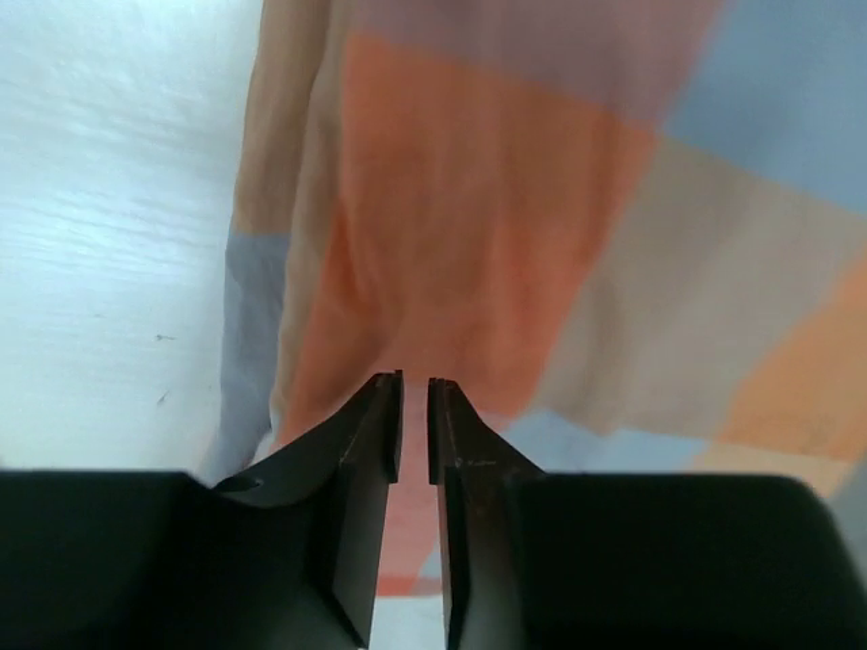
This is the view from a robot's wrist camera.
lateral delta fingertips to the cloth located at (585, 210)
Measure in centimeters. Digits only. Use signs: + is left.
-4.8
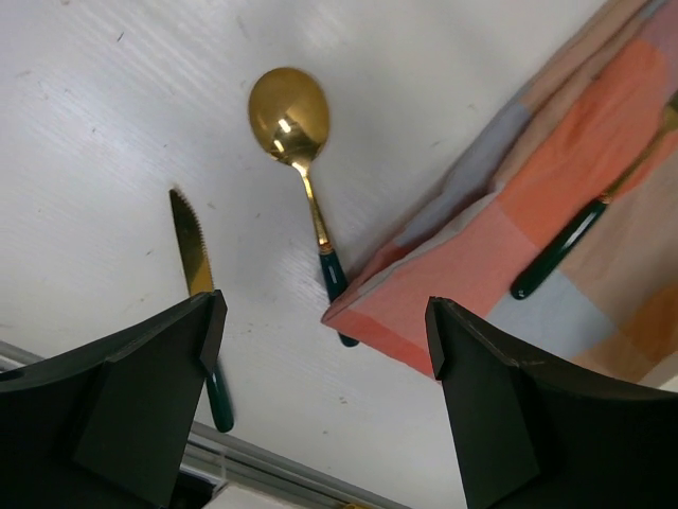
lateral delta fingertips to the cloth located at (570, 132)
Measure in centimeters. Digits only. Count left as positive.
-12.7
